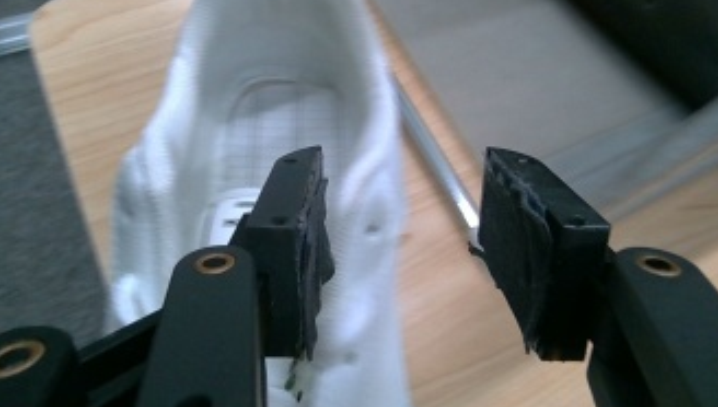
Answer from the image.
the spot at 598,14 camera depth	300 mm
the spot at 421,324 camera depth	209 mm
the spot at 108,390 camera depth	65 mm
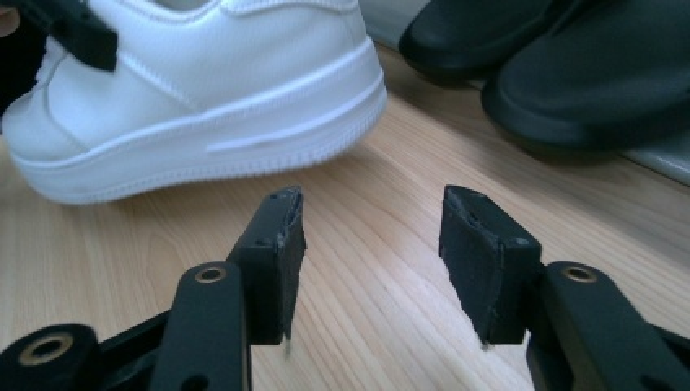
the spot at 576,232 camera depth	169 mm
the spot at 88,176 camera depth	209 mm
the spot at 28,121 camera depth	206 mm
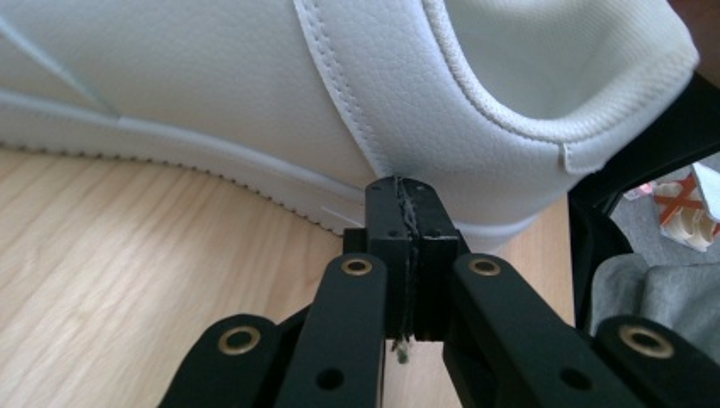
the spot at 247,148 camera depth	126 mm
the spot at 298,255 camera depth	140 mm
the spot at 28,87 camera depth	108 mm
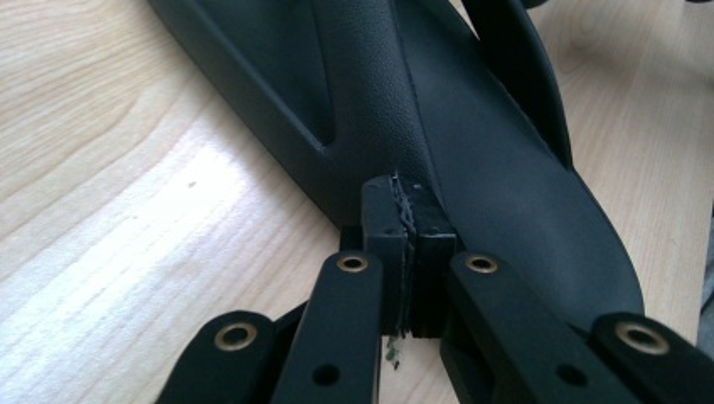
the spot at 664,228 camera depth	201 mm
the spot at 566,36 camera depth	232 mm
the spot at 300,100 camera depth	117 mm
